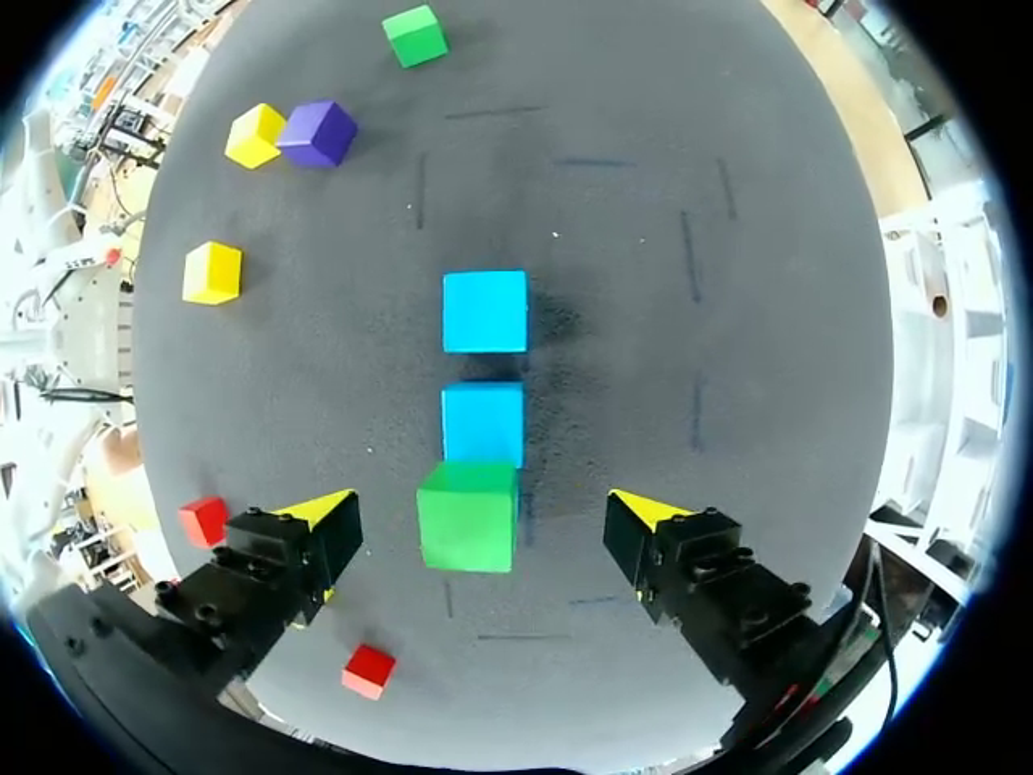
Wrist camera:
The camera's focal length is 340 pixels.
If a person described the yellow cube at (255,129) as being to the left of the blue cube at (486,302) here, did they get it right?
Yes.

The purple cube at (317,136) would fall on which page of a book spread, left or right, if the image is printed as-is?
Left.

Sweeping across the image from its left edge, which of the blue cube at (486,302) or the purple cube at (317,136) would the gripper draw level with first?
The purple cube.

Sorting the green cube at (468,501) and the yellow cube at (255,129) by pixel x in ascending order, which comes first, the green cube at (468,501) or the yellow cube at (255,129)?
The yellow cube.

